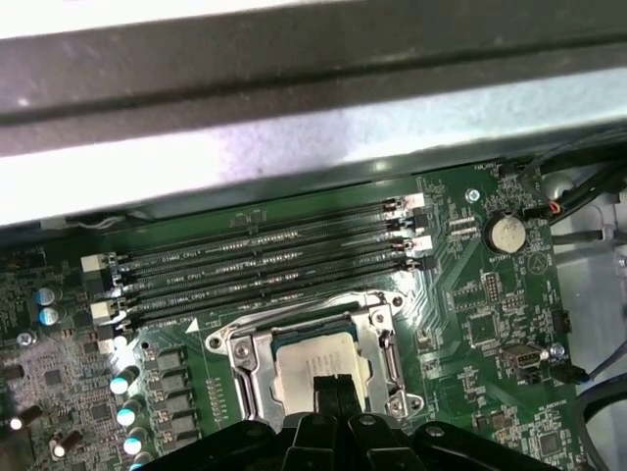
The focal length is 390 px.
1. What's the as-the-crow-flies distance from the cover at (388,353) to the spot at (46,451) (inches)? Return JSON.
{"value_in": 6.6}
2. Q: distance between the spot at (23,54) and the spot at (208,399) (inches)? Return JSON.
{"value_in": 7.1}
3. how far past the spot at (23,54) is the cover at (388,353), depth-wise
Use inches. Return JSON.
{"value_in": 6.2}
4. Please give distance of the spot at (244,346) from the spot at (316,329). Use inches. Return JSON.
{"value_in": 1.4}
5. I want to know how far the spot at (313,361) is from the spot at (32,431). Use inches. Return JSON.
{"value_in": 5.2}
